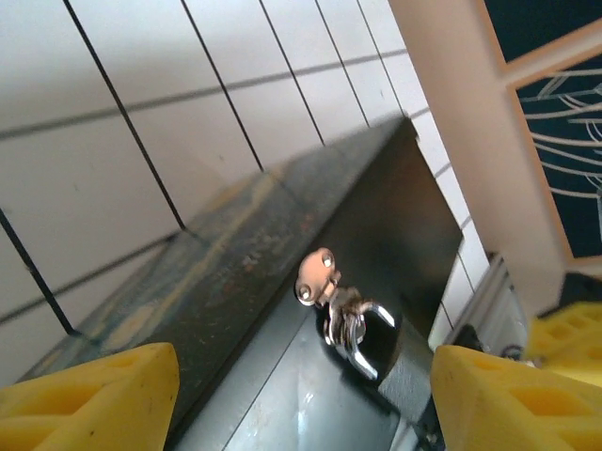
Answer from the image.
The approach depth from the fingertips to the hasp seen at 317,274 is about 4.1 centimetres.
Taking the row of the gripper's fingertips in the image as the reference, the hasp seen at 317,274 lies above it.
